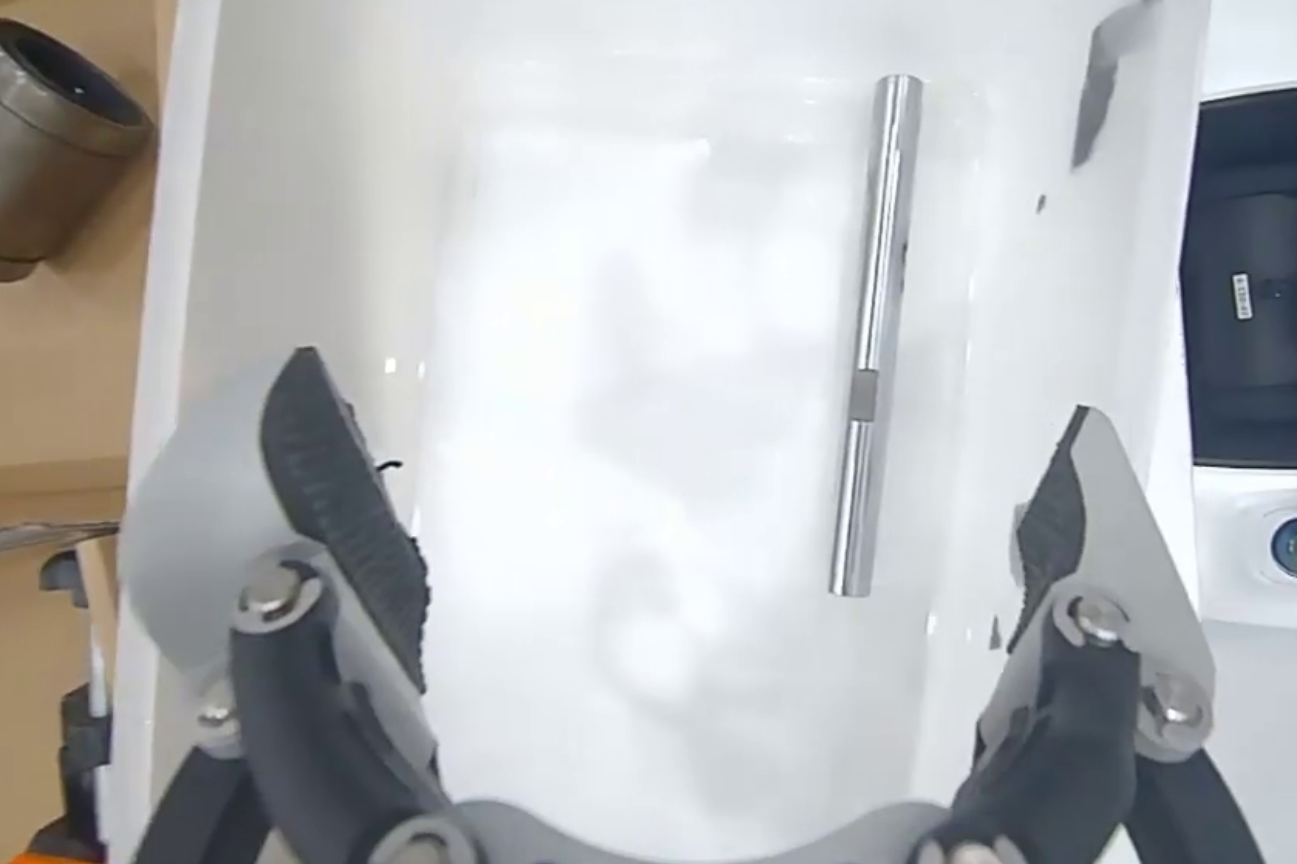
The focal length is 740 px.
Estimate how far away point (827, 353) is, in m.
0.227
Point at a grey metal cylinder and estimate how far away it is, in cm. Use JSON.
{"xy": [5, 153], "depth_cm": 21.3}
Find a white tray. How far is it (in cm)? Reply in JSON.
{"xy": [207, 212], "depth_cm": 15.4}
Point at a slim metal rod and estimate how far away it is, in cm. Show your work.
Position in the image: (877, 336)
Edges: (852, 595), (900, 75)
Span in the image = sqrt((900 - 852)^2 + (595 - 75)^2) = 522 px
Real span: about 15.8 cm
Depth = focal length * real span / span in the image = 740 * 15.8 / 522 = 22.4 cm
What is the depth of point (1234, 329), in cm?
64.3
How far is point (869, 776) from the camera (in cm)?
22.6
